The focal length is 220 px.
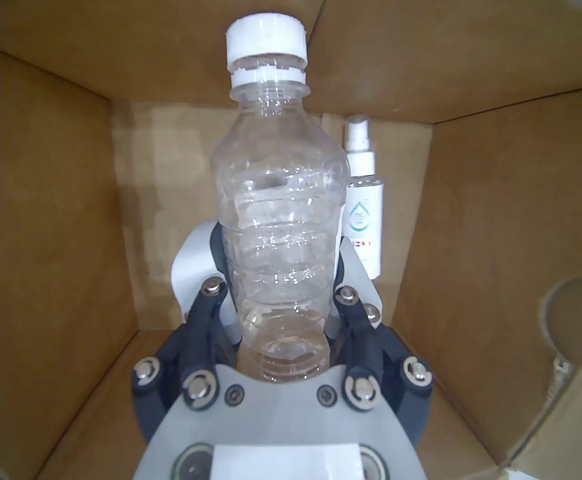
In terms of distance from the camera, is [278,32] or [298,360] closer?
[278,32]

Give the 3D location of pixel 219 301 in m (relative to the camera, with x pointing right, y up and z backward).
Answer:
(-0.025, -0.023, -0.086)

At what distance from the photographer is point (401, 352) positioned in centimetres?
7.6

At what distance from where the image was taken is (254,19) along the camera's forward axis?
0.073m

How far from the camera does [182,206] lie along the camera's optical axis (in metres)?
0.205

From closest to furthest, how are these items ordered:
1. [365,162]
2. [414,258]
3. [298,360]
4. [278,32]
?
[278,32], [298,360], [365,162], [414,258]

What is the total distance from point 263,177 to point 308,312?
6.4 centimetres

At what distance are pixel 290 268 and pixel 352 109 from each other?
16.7 cm

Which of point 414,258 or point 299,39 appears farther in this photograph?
point 414,258

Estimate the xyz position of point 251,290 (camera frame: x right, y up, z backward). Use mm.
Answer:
(-14, -21, -98)

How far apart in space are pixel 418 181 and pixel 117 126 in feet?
0.963

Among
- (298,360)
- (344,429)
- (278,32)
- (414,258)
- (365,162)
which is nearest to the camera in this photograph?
(344,429)

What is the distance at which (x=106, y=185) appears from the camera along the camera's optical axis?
0.597 feet

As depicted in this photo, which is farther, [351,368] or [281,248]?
[281,248]

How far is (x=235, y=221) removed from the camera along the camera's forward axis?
0.088m

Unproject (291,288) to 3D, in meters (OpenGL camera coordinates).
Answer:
(0.004, -0.020, -0.096)

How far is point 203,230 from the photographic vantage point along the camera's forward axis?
0.111 metres

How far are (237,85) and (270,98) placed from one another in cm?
1.4

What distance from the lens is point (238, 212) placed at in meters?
0.086

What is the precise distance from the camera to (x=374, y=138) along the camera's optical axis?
8.17 inches

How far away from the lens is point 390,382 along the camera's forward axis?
7.2 centimetres

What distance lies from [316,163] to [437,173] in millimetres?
196

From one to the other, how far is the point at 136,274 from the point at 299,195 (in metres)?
0.215
